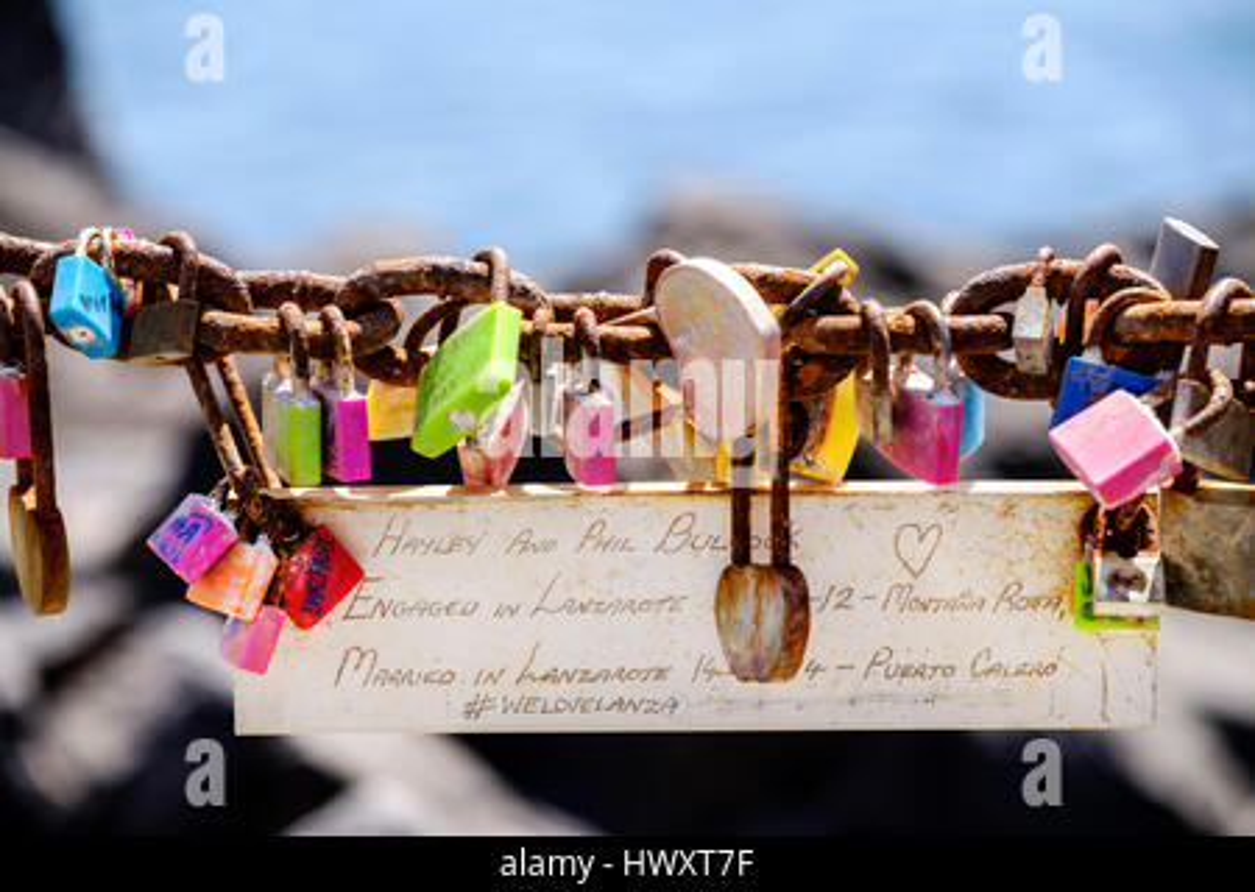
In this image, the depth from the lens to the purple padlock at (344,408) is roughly 53.5 centimeters.
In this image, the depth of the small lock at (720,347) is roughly 51.3 centimeters.
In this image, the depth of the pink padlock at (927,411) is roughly 52.3 centimeters.
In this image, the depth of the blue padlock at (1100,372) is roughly 51.7 centimeters.
